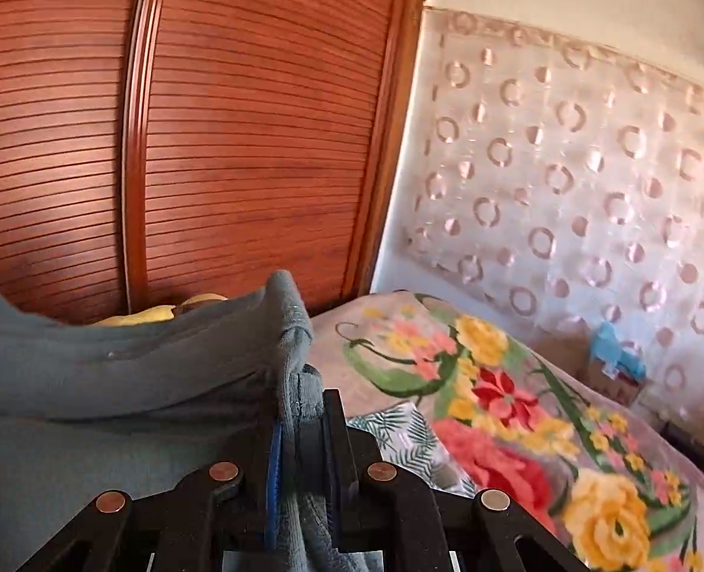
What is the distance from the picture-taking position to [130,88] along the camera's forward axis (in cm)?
50.4

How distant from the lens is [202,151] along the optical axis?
0.668 meters

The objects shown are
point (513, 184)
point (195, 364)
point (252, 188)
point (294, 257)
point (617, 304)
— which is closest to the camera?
point (195, 364)

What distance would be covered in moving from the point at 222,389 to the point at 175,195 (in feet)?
2.137

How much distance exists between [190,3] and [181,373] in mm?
711

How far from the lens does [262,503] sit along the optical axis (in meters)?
0.066

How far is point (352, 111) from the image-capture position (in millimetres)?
924

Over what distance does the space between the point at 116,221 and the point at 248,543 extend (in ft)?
2.419

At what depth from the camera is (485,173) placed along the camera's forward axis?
169.4cm

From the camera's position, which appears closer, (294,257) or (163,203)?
(163,203)

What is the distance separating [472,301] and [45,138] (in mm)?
1871

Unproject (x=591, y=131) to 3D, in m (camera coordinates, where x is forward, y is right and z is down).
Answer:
(1.288, 1.090, -0.688)

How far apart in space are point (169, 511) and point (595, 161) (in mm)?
1797

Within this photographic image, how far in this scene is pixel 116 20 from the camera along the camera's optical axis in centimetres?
43.2

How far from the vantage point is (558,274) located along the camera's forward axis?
1.540 metres

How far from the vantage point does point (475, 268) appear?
6.003 feet

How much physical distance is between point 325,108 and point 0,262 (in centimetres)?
81.1

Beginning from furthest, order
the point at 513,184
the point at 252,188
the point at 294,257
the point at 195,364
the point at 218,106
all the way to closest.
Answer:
the point at 513,184
the point at 294,257
the point at 252,188
the point at 218,106
the point at 195,364

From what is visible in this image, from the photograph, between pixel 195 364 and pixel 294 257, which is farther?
pixel 294 257

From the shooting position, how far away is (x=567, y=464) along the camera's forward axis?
673 millimetres

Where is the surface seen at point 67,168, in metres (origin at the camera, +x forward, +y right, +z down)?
(0.499, -0.502, -0.227)

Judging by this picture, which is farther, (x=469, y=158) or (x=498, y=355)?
(x=469, y=158)

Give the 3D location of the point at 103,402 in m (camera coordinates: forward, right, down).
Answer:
(0.127, -0.106, 0.050)
